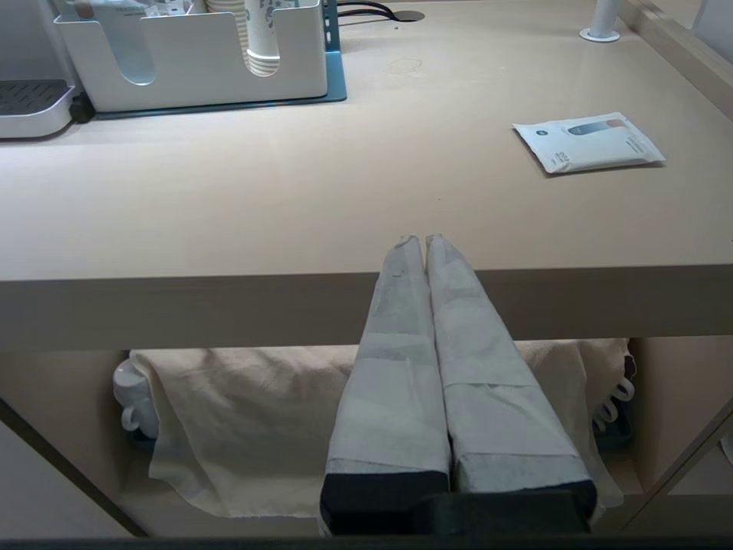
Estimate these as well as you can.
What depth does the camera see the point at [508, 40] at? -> About 73.7 cm
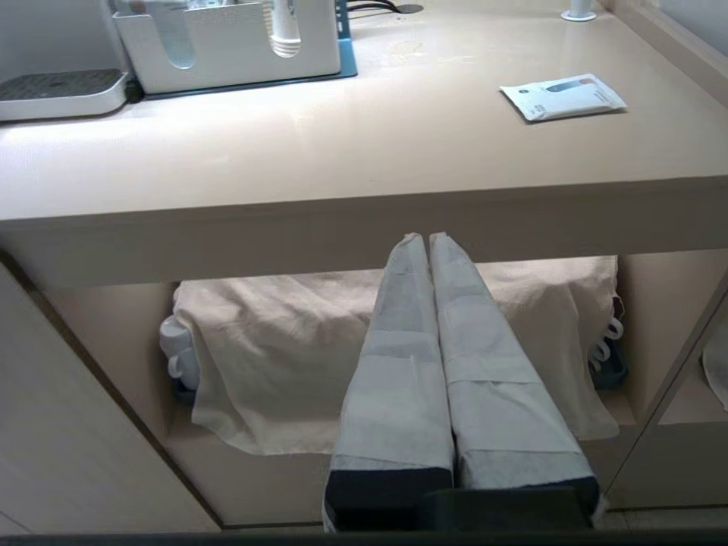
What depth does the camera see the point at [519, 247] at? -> About 52.7 cm
